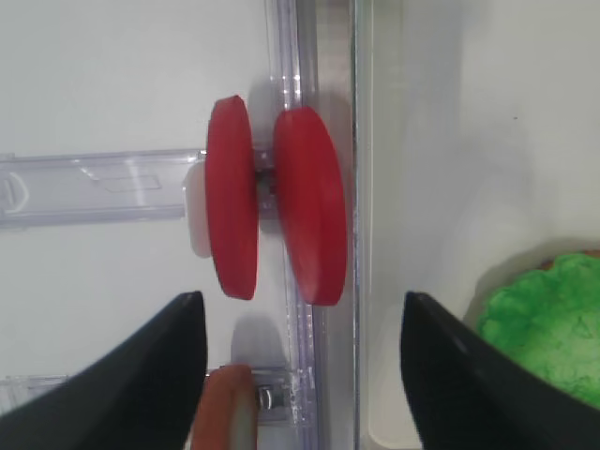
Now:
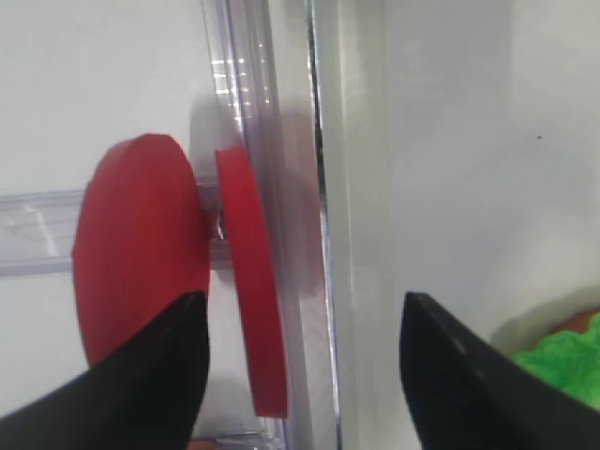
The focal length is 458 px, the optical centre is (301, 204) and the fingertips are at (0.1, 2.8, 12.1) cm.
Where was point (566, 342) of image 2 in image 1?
[536, 279]
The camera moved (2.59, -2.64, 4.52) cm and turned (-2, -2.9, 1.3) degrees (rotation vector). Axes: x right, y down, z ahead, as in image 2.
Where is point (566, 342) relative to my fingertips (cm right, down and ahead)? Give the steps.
In image 1: (536, 279)
Lens distortion: small
With the camera's turn undone = (536, 279) rotated by (2, 2.9, -1.3) degrees = (566, 259)
Shift in y = 259 - 342 = -83 px
Pixels from centre = 259 - 204 = 55 px
Depth = (focal length * move down - pixels from centre * move ahead) / shift = (458 * (-2.64) - 55 * 4.52) / (-83) = (-1209.12 - 248.6) / (-83) = -1457.72 / (-83) = 17.6 cm
Right of the camera = (x - centre x) * depth / focal length = (566 - 301) * 17.6 / 458 = 10.2 cm
Down from the camera = (y - centre y) * depth / focal length = (342 - 204) * 17.6 / 458 = 5.3 cm
Offset = (right, down, depth) - fingertips = (10.2, 5.3, 17.6) - (0.1, 2.8, 12.1) = (10.1, 2.5, 5.5) cm
Between the fingers? no
